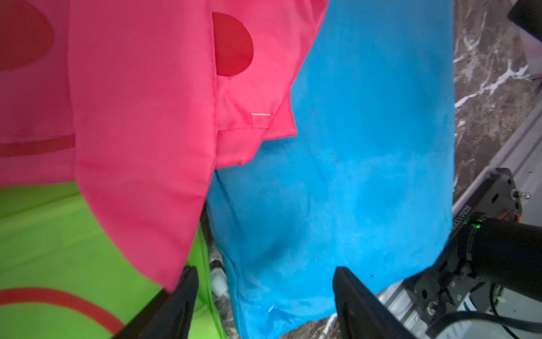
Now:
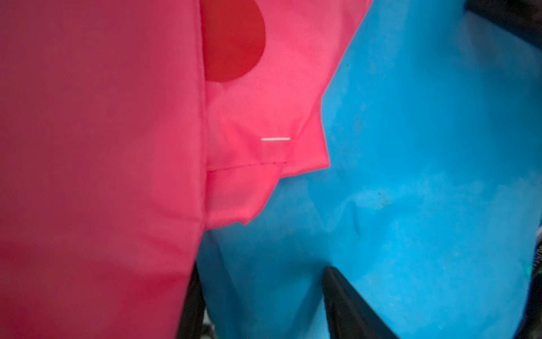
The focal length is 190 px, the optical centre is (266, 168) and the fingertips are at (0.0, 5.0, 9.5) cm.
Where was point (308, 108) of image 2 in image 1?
[281, 96]
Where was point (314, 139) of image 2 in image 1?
[286, 116]
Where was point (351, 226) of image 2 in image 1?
[314, 176]
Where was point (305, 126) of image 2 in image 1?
[280, 107]
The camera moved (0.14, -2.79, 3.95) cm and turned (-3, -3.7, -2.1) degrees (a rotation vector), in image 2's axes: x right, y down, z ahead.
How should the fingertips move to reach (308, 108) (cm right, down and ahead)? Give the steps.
Match in image 1: (281, 96)
Lens distortion: small, but non-square pixels can throw off triangulation
Estimated depth ≈ 7.6 cm
Right of the camera ≈ 1.7 cm
Down from the camera ≈ -2.2 cm
From the fingertips = (right, down, depth) - fingertips = (1.7, -2.2, 7.6) - (0.0, 5.0, 9.5) = (1.7, -7.2, -1.9) cm
Would the fingertips close on that exact spot? no
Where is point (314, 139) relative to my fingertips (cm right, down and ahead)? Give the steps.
Match in image 1: (286, 116)
Lens distortion: small, but non-square pixels can throw off triangulation
Estimated depth ≈ 7.7 cm
Right of the camera = (x - centre x) * depth / focal length = (314 - 266) * 7.7 / 190 = 1.9 cm
Down from the camera = (y - centre y) * depth / focal length = (139 - 168) * 7.7 / 190 = -1.2 cm
From the fingertips = (right, down, depth) - fingertips = (1.9, -1.2, 7.7) - (0.0, 5.0, 9.5) = (1.9, -6.2, -1.8) cm
Would the fingertips close on that exact spot? no
